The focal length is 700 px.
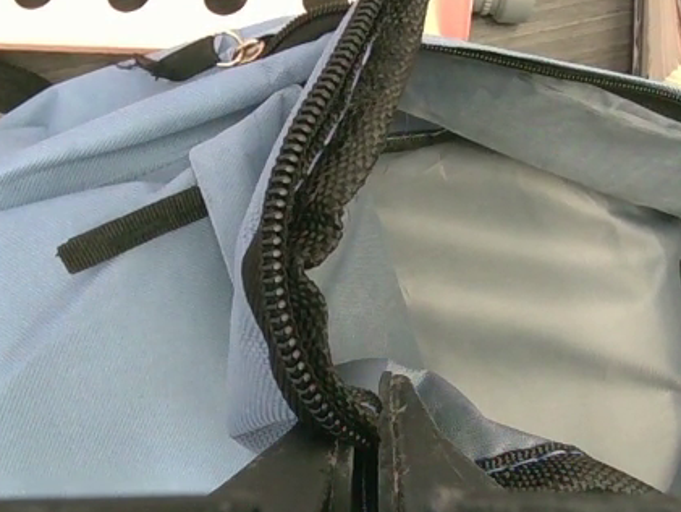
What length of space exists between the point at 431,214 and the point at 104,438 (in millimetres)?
168

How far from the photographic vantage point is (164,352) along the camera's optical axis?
0.269 meters

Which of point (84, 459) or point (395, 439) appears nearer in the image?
point (395, 439)

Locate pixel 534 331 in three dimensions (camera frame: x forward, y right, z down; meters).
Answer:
(0.317, 0.090, 0.035)

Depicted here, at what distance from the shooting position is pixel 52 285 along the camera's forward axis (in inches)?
10.40

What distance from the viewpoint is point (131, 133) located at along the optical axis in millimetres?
258

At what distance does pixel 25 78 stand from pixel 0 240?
0.103 meters

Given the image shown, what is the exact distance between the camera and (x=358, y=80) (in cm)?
12.3

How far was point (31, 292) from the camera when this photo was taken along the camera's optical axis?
10.41 inches

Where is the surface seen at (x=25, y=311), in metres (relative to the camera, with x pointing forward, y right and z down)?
(0.263, -0.116, 0.021)

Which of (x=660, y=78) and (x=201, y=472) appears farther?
(x=660, y=78)

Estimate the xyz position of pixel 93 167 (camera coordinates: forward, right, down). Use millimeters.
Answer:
(268, -92, -33)

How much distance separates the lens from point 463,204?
32.3 cm

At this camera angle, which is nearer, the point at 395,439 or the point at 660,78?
the point at 395,439

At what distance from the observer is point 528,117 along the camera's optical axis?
11.36 inches

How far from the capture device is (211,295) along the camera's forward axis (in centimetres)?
27.5

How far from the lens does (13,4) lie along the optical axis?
317 mm

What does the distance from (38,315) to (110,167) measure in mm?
61

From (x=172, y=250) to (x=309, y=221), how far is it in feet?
0.537

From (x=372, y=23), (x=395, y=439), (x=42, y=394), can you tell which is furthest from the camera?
(x=42, y=394)

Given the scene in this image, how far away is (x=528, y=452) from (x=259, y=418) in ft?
0.180

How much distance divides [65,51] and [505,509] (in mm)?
324

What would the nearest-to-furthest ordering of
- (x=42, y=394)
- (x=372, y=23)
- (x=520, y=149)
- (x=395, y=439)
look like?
(x=395, y=439)
(x=372, y=23)
(x=42, y=394)
(x=520, y=149)
